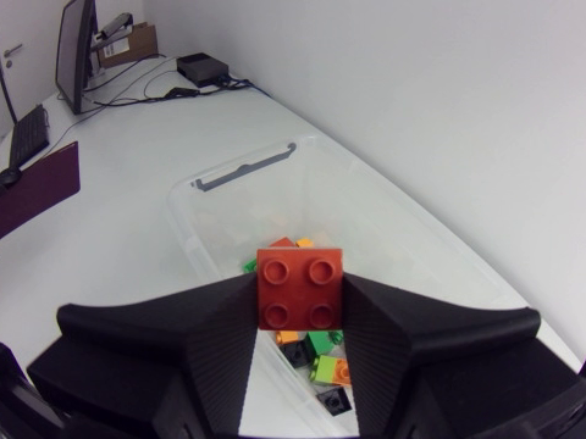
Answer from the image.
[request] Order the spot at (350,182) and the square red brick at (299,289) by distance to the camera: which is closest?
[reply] square red brick at (299,289)
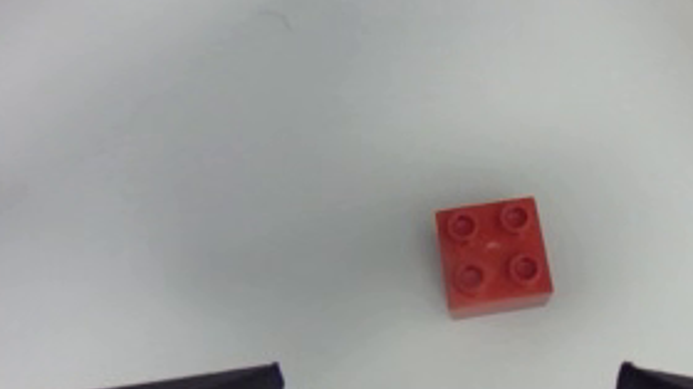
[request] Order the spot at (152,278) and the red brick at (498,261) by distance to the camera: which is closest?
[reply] red brick at (498,261)
